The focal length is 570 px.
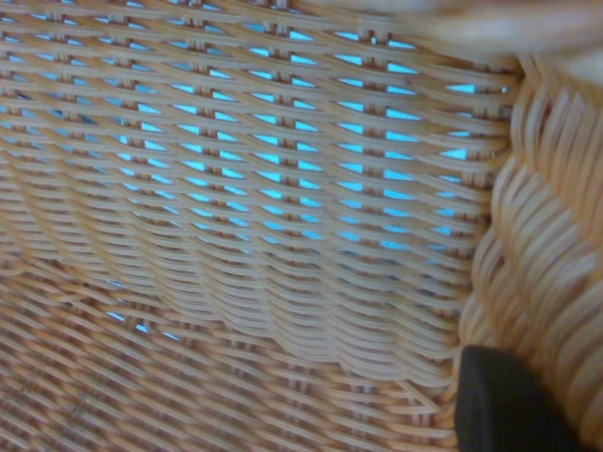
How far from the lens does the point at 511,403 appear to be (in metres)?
0.097

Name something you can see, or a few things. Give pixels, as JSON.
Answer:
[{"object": "brown basket", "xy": [265, 188]}]
